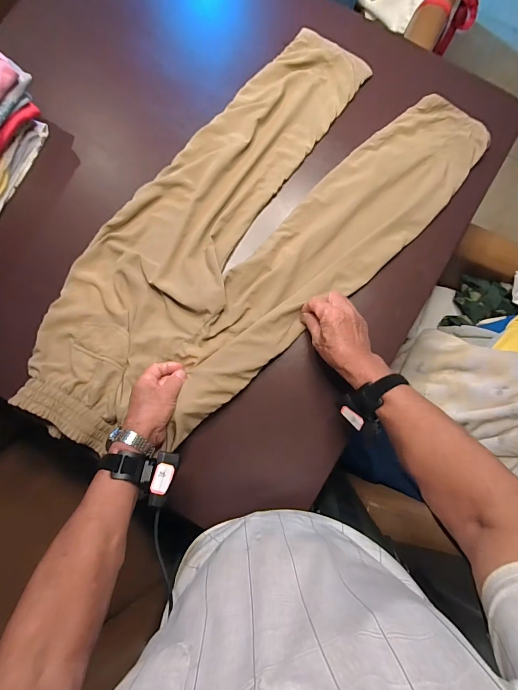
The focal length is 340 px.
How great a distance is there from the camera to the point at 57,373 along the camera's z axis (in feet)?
1.870

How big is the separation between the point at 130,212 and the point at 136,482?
1.491 feet

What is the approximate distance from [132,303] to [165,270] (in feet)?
0.264

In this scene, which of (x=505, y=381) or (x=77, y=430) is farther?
(x=505, y=381)

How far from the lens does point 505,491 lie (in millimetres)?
319

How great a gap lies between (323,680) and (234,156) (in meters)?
0.696

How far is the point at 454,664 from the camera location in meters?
0.219

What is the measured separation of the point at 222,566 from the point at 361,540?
0.665ft

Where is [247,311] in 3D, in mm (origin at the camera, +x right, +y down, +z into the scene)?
(-21, -59, 585)

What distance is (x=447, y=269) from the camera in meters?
0.825

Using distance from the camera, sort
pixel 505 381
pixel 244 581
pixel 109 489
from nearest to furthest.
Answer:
pixel 244 581 < pixel 109 489 < pixel 505 381

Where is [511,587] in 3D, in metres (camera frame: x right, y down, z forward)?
(0.185, 0.178, 0.251)

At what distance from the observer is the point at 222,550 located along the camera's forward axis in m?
0.395

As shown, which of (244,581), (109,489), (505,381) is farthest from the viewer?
(505,381)

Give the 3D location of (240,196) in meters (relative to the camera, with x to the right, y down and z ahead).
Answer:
(-0.035, -0.273, 0.616)

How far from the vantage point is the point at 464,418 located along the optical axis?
0.697 metres

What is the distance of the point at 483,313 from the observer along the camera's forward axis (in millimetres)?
794

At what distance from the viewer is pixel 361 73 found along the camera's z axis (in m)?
0.640

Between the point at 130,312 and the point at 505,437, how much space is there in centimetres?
76.5

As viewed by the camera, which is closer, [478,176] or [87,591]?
[87,591]

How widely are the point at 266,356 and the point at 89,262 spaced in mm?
354

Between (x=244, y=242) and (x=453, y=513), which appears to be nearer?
(x=453, y=513)

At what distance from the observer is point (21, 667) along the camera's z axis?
0.975 feet
